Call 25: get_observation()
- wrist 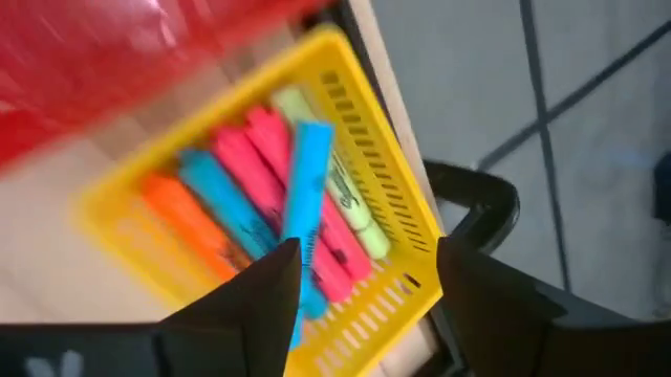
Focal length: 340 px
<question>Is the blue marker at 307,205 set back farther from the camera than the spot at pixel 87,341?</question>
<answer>yes</answer>
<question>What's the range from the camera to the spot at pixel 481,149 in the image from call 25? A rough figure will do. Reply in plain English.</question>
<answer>That's 150 cm.</answer>
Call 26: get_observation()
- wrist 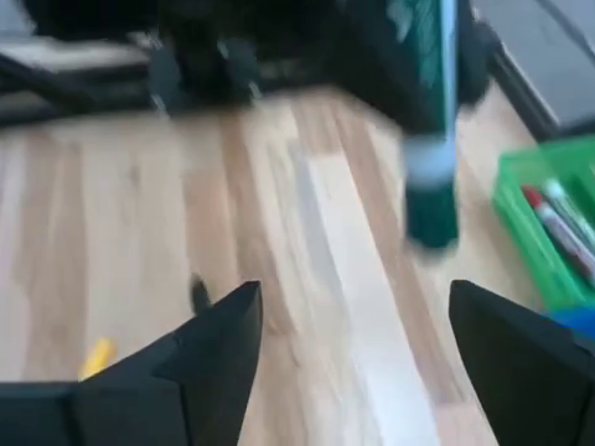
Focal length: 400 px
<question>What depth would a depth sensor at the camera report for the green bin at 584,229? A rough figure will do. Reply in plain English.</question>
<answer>Maybe 36 cm.</answer>
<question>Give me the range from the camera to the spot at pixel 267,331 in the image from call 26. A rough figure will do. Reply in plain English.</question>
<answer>34 cm.</answer>
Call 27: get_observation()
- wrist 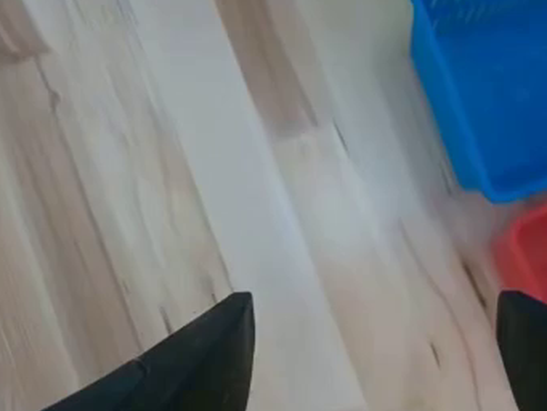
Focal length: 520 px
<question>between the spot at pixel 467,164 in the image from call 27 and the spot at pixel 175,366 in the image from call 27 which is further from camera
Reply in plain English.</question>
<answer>The spot at pixel 467,164 in the image from call 27 is further.</answer>
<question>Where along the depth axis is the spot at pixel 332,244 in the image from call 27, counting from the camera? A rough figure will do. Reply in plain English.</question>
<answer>Roughly 28 cm from the viewpoint.</answer>
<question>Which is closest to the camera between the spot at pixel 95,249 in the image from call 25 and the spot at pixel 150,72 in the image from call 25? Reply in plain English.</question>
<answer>The spot at pixel 150,72 in the image from call 25 is the nearer one.</answer>
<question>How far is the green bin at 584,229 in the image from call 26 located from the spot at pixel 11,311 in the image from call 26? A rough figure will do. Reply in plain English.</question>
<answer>About 52 cm apart.</answer>
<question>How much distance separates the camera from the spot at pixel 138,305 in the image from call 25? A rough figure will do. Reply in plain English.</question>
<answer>17 cm or so.</answer>
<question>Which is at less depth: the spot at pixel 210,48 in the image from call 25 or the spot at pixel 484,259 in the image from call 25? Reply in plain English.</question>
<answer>Should be the spot at pixel 484,259 in the image from call 25.</answer>
